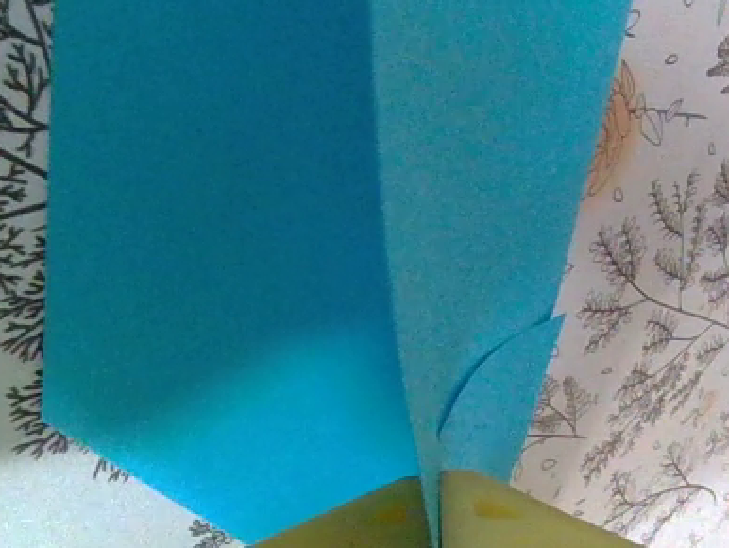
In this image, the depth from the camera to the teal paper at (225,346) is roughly nine centimetres.
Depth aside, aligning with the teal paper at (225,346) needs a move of three centimetres left and two centimetres up.
